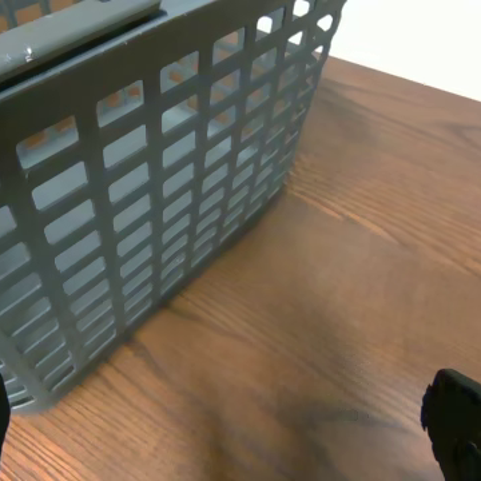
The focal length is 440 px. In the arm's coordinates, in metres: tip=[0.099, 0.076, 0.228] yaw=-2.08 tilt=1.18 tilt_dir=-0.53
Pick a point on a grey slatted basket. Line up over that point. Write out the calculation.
Grey slatted basket: at (24, 185)
Where the gripper would land: below the picture
Gap right in the picture ≈ -0.070 m
Gap up in the picture ≈ 0.086 m
Picture right, in the arm's axes = (cos(yaw), sin(yaw)) = (cos(-2.08), sin(-2.08)) = (-0.487, -0.873)
Picture up, in the arm's axes = (-sin(yaw), cos(yaw)) = (0.873, -0.487)
Move = gap right * picture right + gap up * picture up = -0.070 * (-0.487, -0.873) + 0.086 * (0.873, -0.487) = (0.109, 0.019) m
Goal = tip + move = (0.099, 0.076) + (0.109, 0.019) = (0.208, 0.095) m
Distance to move = sqrt(0.109^2 + 0.019^2) = 0.111 m
Lined up to begin with (within 0.02 m)? 0.111 >= 0.02, so no
